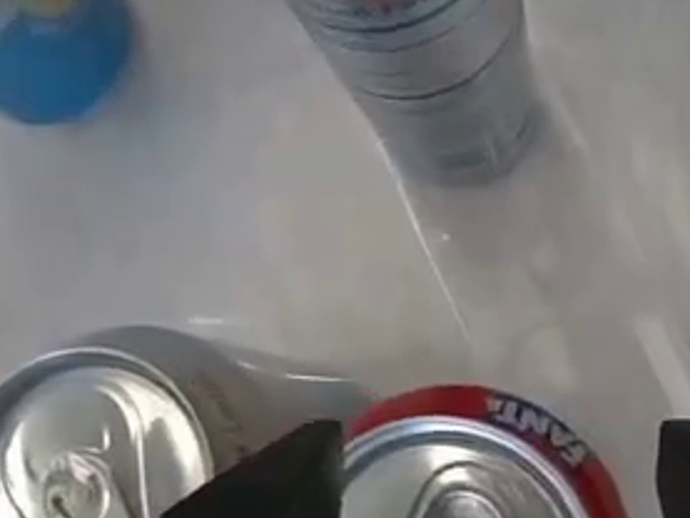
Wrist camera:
Q1. Who's farther from the camera here, point column 638, row 272 or point column 118, row 202?
(a) point column 638, row 272 (b) point column 118, row 202
A1. b

Q2. please estimate depth for point column 56, row 230
(a) 312 millimeters (b) 1120 millimeters (c) 2125 millimeters (d) 591 millimeters
A2. a

Q3. How far away from the viewer does point column 242, row 454 sit?
(a) 158 millimeters (b) 109 millimeters (c) 227 millimeters (d) 76 millimeters
A3. a

Q4. I want to know how far point column 648, row 18 is from the camera.
(a) 417 millimeters (b) 169 millimeters (c) 265 millimeters (d) 108 millimeters
A4. c

Q5. Out of point column 115, row 481 and point column 305, row 379, which one is the farther away?
(a) point column 305, row 379 (b) point column 115, row 481
A5. a

